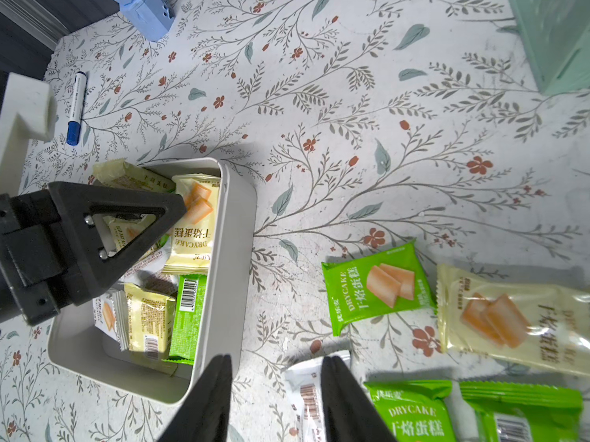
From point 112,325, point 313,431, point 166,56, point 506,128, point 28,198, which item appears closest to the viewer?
point 28,198

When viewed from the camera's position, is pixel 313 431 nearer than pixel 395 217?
Yes

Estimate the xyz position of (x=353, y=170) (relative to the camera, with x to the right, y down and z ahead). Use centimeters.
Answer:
(5.2, -4.4, 24.5)

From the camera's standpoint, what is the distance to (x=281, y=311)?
9.14 inches

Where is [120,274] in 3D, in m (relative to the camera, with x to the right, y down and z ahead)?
(-0.116, 0.033, 0.168)

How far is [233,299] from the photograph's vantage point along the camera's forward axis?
0.731ft

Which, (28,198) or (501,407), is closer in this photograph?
(28,198)

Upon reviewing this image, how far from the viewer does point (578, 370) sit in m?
0.156

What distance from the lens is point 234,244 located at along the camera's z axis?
0.222 m

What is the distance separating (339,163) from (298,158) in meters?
0.042

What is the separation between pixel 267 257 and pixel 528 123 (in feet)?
0.745

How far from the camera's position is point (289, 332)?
226 mm

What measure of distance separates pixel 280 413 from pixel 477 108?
27.9 cm

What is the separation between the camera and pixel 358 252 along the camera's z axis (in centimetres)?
22.5

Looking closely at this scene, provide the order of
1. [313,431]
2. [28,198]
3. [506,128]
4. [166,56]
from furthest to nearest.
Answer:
[166,56], [506,128], [313,431], [28,198]

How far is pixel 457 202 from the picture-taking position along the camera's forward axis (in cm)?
21.1

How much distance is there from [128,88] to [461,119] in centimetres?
47.2

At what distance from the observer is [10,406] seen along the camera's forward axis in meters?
0.320

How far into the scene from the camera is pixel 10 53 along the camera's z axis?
533 millimetres

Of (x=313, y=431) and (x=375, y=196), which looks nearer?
(x=313, y=431)

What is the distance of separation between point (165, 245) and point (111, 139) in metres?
0.273

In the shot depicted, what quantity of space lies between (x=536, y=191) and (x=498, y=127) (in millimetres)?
53

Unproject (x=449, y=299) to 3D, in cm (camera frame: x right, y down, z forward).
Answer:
(10.2, 4.9, 18.3)
